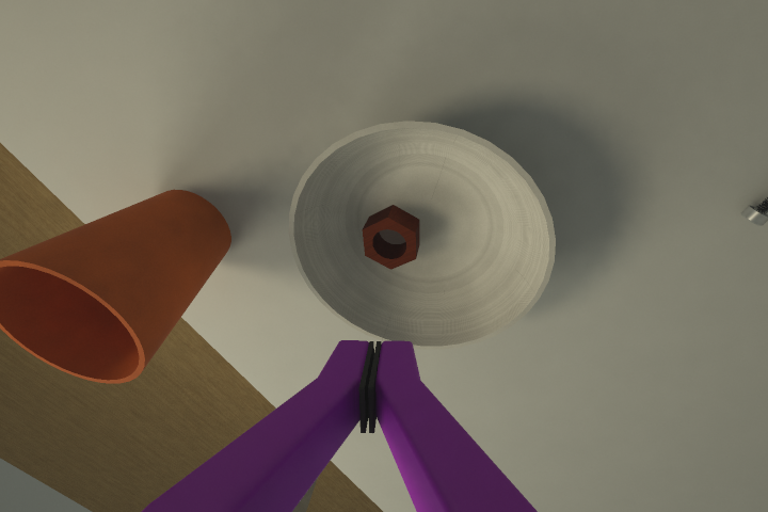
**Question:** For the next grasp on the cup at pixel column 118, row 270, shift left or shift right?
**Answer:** Confirmed: left.

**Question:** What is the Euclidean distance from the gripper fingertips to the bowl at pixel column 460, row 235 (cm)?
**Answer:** 14 centimetres, roughly.

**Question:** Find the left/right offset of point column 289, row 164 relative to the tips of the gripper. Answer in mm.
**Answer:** Close to 65 millimetres to the left.

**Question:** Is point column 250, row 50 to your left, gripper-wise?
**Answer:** yep

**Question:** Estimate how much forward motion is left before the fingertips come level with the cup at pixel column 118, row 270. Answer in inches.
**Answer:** 3 inches ahead.

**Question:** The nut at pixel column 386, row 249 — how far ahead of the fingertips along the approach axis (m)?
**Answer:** That'd be 0.14 metres.

